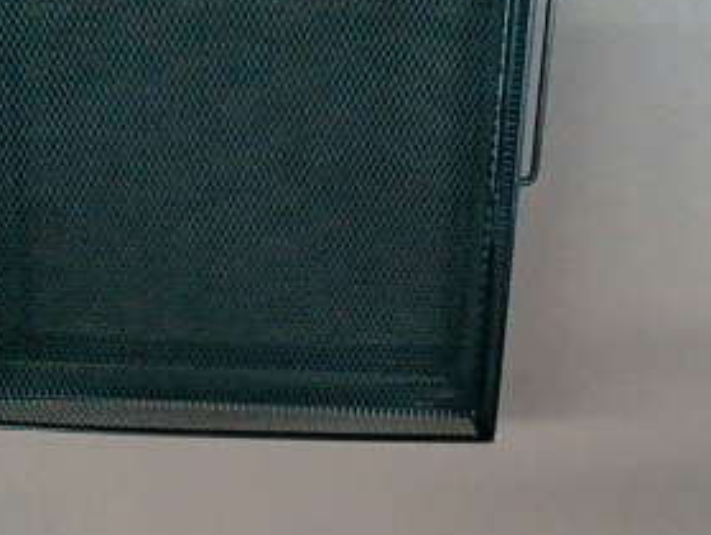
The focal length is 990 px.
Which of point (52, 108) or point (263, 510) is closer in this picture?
point (52, 108)

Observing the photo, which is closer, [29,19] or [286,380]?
[29,19]

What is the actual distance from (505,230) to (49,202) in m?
0.221

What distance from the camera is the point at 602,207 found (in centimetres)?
55.0

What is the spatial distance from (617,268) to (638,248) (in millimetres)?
16

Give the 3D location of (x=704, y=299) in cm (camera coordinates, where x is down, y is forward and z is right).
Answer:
(1.9, 56.1, 19.8)

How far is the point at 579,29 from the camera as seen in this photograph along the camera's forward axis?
53.4cm

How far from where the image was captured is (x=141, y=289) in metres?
0.520

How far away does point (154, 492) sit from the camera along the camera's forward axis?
1.867ft

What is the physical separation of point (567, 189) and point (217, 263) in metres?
0.194

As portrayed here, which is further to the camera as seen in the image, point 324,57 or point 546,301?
point 546,301

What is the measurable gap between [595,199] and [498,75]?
0.511 feet

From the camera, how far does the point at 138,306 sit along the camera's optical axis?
0.524 meters

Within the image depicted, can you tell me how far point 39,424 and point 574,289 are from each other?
303mm

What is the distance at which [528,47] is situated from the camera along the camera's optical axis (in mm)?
393

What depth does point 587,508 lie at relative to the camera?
58.0 centimetres

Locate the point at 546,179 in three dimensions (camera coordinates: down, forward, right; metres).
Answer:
(-0.047, 0.547, 0.104)

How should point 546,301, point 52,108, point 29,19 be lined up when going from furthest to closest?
point 546,301
point 52,108
point 29,19

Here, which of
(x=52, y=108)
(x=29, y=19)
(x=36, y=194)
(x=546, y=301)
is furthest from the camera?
(x=546, y=301)

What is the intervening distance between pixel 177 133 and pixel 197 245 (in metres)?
0.072

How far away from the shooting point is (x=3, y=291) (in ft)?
1.652

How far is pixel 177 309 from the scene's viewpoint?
1.720 feet

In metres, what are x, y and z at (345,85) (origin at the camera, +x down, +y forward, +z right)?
(-0.075, 0.426, -0.004)
